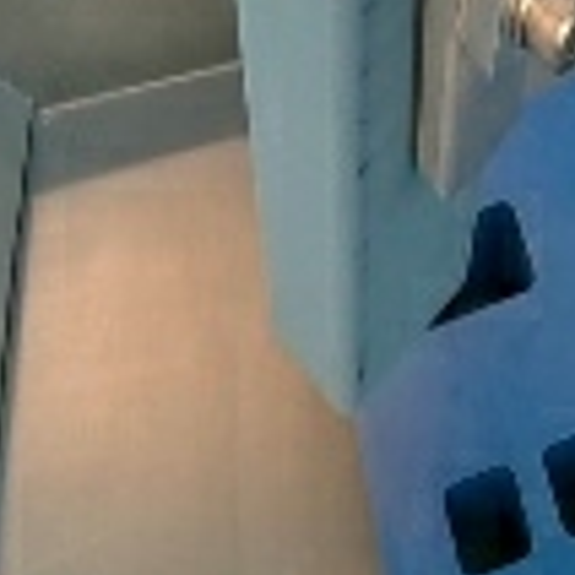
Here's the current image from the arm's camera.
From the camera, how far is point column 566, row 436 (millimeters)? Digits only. 263
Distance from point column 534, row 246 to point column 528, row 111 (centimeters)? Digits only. 4.4
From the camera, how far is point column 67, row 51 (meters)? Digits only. 0.411
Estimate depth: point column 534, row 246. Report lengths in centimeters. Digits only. 28.9
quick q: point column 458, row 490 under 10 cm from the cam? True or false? False.
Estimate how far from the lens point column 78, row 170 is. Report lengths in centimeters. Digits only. 41.0
